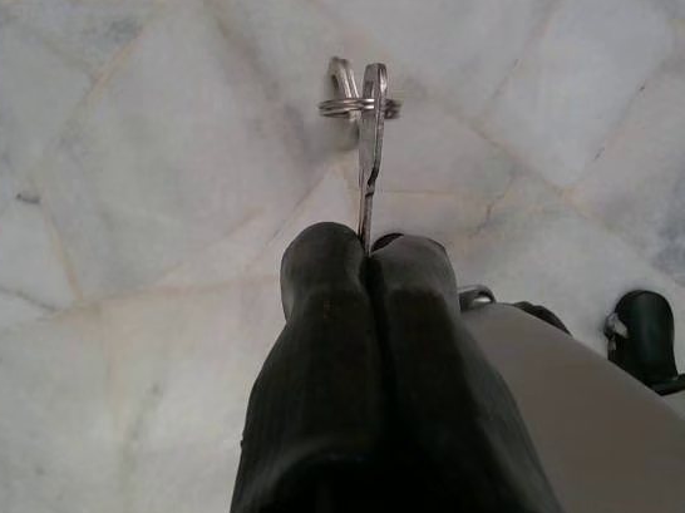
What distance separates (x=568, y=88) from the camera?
0.624 metres

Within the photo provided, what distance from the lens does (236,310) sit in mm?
636

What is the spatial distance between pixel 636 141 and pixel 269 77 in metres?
0.460

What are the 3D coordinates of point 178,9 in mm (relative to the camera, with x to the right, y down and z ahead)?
(-206, -312, 625)

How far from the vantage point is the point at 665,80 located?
624 millimetres

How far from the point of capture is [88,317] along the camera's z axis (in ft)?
2.099

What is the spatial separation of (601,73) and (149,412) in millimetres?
705

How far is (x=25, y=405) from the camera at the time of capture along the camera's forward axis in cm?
64.5

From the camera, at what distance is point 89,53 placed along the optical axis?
630mm

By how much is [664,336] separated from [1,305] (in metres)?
0.822

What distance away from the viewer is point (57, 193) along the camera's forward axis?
636 millimetres

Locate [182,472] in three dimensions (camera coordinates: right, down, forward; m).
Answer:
(-0.204, 0.276, 0.650)

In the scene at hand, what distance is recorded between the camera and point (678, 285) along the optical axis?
0.632 m

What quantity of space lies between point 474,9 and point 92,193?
0.532 metres
